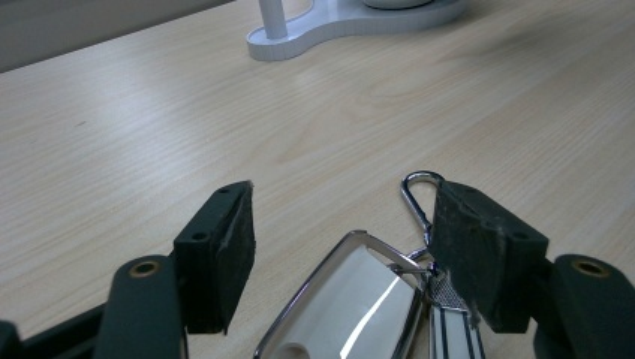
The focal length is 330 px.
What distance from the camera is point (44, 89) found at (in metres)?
0.29

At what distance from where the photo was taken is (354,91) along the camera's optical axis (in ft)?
0.78

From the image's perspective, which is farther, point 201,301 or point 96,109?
point 96,109

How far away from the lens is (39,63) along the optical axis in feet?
1.13

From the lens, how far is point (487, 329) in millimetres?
99

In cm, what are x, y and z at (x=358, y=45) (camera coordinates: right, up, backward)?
(3.7, 12.3, -29.7)

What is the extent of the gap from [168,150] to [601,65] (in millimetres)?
302

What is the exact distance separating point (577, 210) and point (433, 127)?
83 mm

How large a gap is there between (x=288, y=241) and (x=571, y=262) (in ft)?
0.34

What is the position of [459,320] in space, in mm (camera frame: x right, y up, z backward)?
(45, -45, -104)

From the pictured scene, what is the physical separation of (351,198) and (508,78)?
6.23 inches

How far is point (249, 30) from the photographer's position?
351 millimetres

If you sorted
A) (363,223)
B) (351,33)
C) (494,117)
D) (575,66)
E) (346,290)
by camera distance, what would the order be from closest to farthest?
(346,290), (363,223), (494,117), (575,66), (351,33)

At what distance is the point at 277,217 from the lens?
0.16 meters

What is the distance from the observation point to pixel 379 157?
181 millimetres

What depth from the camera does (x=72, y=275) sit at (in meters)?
0.14

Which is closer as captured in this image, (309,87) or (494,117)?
(494,117)

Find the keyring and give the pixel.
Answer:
(352, 298)
